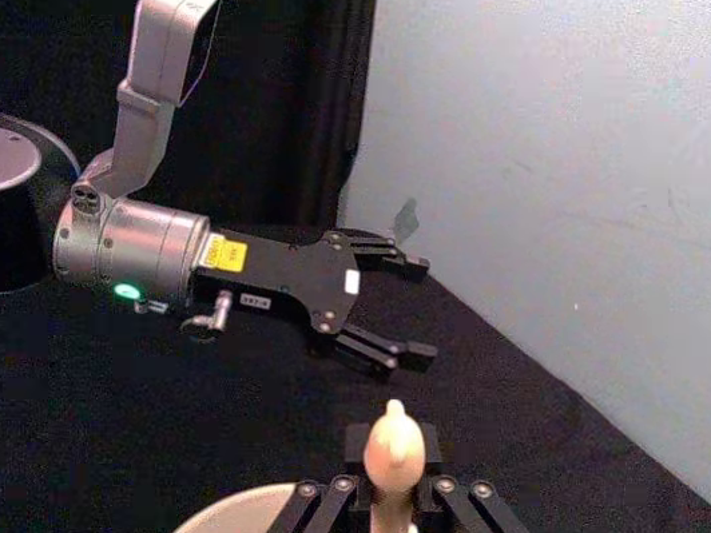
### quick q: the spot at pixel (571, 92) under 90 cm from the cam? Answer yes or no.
yes

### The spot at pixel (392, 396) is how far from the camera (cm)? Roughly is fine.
about 45 cm

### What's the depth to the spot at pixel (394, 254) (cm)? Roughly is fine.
about 36 cm

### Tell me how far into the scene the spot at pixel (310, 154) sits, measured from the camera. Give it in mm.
about 917 mm

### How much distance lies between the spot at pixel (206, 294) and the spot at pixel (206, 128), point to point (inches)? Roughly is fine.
about 25 in

